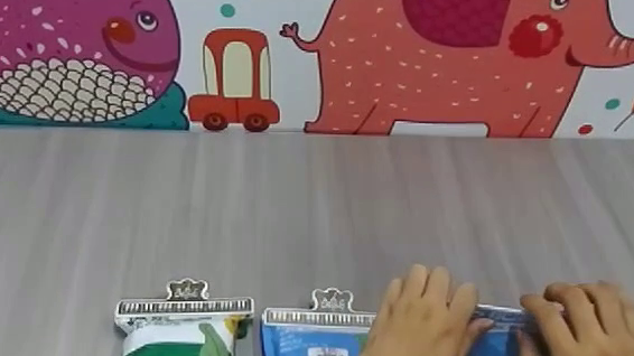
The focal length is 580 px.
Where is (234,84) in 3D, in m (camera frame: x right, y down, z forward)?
(-0.120, -0.134, 0.837)

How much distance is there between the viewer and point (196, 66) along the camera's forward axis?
31.97 inches

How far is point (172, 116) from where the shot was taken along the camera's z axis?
34.35 inches

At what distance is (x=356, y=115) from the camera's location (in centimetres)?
87.5

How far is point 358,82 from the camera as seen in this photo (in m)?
0.832

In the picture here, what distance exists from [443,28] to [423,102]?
12.0cm

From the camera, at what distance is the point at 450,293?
19.47 inches

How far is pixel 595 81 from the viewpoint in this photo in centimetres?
83.7

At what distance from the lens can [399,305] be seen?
1.622ft

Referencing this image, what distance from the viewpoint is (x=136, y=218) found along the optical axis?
73.3 centimetres

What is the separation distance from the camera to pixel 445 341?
47.1 centimetres

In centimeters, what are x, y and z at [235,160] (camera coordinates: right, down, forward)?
(-11.5, -2.4, 81.6)

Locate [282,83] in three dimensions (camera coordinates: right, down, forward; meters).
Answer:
(-0.051, -0.135, 0.839)
